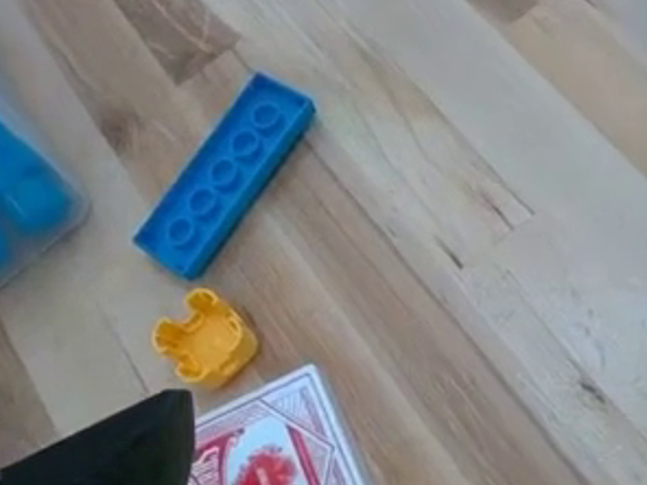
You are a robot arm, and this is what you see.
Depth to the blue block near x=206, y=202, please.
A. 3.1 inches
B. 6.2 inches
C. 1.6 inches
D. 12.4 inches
D
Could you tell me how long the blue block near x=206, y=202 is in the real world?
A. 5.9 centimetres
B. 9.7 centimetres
B
